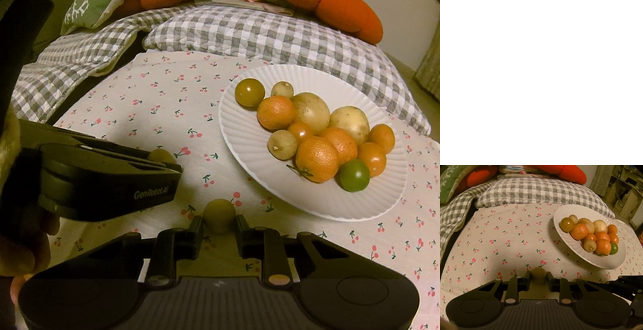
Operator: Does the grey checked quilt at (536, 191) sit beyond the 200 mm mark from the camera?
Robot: yes
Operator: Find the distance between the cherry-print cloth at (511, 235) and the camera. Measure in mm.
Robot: ~219 mm
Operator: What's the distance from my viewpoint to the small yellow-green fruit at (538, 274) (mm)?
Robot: ~144 mm
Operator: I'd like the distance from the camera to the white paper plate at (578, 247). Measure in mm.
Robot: ~171 mm
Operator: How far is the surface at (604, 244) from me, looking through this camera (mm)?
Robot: ~156 mm
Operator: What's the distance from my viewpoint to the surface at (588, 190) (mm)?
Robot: ~326 mm
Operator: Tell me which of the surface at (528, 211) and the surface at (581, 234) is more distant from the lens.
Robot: the surface at (528, 211)
